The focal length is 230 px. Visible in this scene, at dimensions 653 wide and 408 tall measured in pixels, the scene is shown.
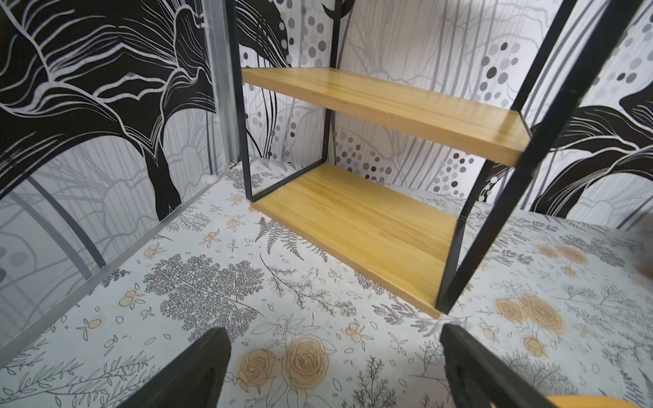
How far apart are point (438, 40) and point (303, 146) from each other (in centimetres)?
29.0

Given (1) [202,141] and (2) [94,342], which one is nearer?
(2) [94,342]

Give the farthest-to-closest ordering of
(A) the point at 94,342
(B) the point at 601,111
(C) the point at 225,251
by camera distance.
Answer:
(B) the point at 601,111 → (C) the point at 225,251 → (A) the point at 94,342

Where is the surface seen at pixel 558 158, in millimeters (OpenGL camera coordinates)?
(423, 81, -426)

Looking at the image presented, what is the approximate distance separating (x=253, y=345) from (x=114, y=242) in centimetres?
25.4

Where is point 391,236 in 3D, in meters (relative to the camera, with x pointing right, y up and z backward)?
(0.087, -0.042, -0.327)

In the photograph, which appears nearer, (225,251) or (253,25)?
(225,251)

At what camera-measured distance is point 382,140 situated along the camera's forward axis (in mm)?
468

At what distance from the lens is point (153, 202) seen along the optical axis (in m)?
0.356

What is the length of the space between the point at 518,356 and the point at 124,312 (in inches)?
14.92

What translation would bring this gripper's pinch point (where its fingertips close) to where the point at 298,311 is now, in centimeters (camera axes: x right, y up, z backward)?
(-3.3, -5.0, -13.8)

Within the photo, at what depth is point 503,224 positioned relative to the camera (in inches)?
6.82

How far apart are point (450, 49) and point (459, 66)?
0.101 ft

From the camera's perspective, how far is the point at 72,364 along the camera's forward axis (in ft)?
0.573

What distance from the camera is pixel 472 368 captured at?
0.238 feet

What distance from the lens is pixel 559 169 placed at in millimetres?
433

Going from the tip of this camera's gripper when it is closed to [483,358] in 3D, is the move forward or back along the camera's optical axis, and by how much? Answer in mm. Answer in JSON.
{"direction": "back", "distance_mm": 24}

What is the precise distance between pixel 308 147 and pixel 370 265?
0.293m

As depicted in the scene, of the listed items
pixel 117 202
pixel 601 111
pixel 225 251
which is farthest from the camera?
pixel 601 111

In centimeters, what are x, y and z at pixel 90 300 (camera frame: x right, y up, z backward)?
(-22.2, -8.2, -21.2)

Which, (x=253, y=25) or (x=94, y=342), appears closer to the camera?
(x=94, y=342)

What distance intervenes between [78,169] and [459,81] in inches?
21.46

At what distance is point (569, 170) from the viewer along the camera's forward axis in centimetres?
43.1

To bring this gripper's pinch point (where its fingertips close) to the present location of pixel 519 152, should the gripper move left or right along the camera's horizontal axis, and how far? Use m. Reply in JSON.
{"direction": "right", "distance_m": 0.129}

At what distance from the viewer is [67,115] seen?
0.235 meters

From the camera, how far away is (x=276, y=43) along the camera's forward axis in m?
0.416

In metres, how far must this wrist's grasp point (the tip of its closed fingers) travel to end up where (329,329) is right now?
0.142
